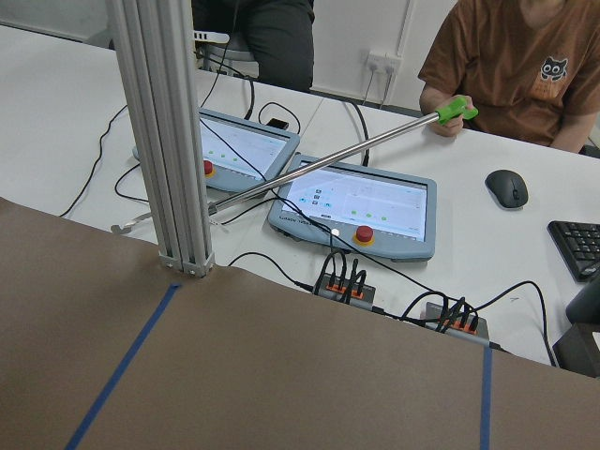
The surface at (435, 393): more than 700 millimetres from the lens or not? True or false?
false
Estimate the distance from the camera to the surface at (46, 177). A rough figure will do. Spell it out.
eight hundred fifty-five millimetres
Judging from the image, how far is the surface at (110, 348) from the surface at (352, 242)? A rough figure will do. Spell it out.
four hundred ten millimetres
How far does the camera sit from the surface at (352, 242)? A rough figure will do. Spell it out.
seven hundred forty-five millimetres
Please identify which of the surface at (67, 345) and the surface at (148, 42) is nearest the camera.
the surface at (148, 42)
